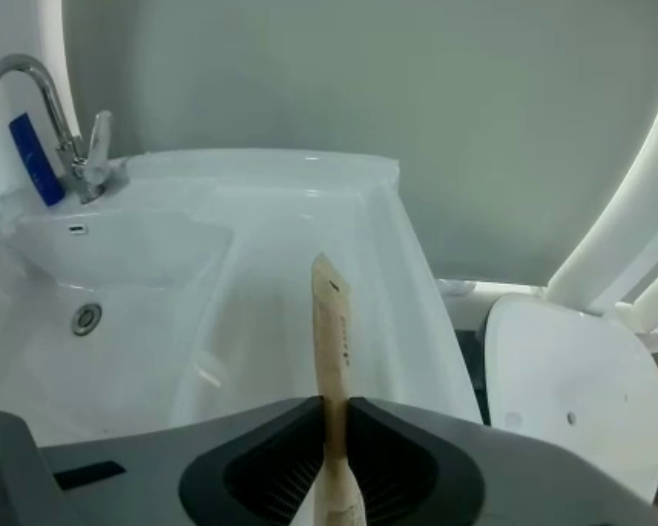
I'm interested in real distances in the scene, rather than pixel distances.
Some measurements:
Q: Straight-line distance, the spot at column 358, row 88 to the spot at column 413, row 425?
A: Straight line: 48.8 cm.
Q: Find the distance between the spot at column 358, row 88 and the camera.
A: Looks like 37.3 cm.
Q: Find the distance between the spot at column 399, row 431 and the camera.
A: I'd say 6.7 cm.
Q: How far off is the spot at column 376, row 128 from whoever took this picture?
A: 42.5 cm.
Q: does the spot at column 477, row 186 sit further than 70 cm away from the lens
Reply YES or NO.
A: NO
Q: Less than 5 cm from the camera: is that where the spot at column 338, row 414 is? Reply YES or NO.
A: NO
